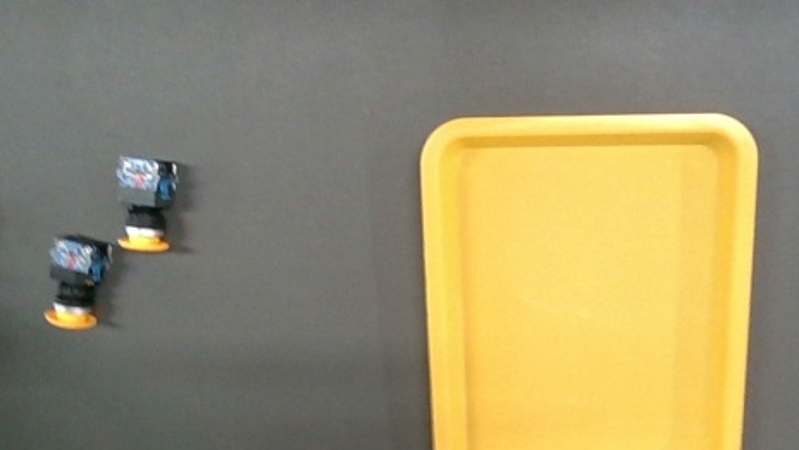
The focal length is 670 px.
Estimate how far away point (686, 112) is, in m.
0.54
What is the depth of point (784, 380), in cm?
58.7
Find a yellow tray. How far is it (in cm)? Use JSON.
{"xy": [589, 238], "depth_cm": 56.9}
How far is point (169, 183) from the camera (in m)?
0.58
